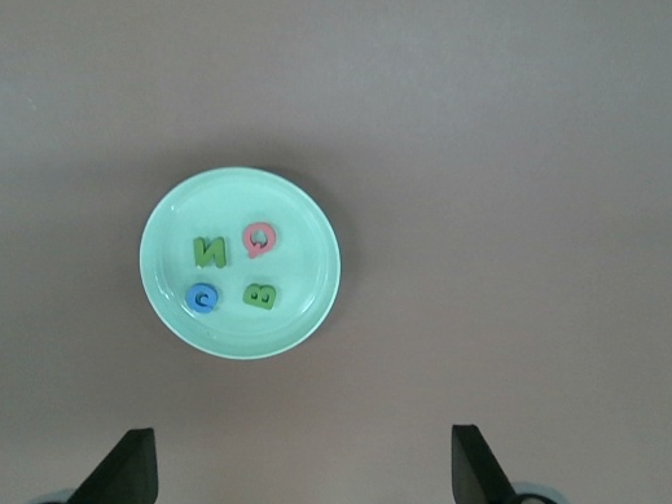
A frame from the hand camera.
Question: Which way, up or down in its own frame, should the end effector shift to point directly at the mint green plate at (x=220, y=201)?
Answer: Up

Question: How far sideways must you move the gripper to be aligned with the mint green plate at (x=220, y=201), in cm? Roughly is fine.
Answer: Left 10 centimetres

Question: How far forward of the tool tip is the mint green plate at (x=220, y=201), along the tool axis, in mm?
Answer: 347 millimetres

